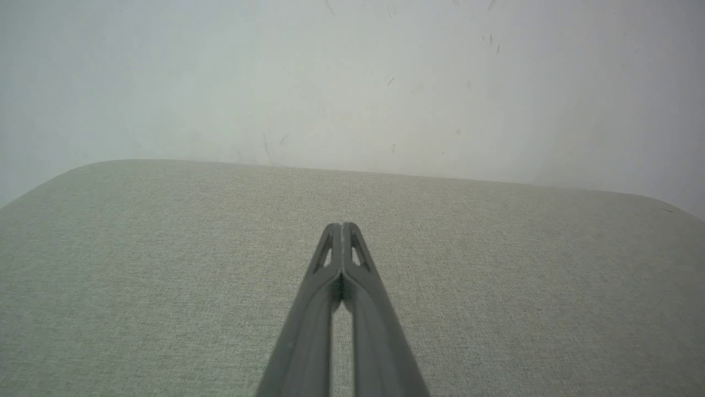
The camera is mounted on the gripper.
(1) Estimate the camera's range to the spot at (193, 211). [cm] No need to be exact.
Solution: That's 30 cm.
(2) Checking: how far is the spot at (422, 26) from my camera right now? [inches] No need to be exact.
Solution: That's 18 in.
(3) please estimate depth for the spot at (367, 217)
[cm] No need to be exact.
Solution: I'd say 31 cm.
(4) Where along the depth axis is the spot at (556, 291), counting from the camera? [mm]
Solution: Close to 230 mm.
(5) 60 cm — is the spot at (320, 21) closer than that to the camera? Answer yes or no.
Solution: yes
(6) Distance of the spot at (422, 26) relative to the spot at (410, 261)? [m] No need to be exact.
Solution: About 0.41 m, straight-line.
